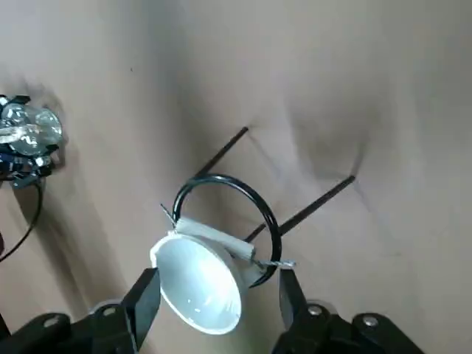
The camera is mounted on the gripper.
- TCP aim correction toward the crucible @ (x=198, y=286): left: 1.6 centimeters and down: 1.7 centimeters
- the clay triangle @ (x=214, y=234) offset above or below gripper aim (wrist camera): up: 1.6 centimeters
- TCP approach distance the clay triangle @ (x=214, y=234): 2.6 centimeters
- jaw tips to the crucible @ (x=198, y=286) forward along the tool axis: 2.3 centimeters
